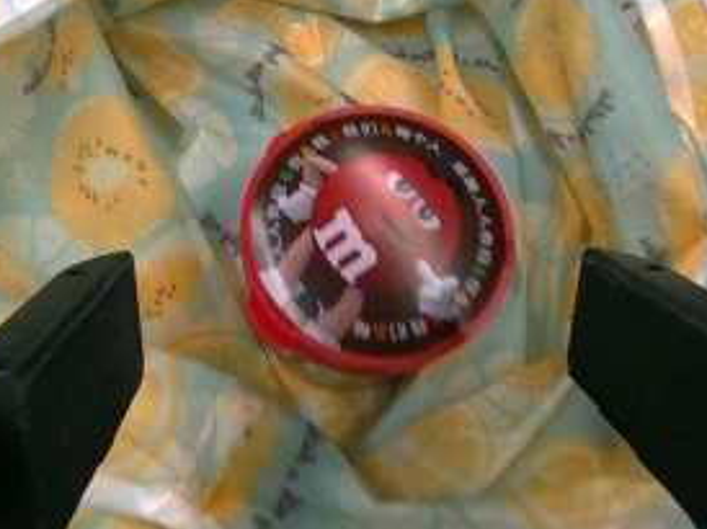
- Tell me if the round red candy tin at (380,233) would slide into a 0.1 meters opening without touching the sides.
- Yes
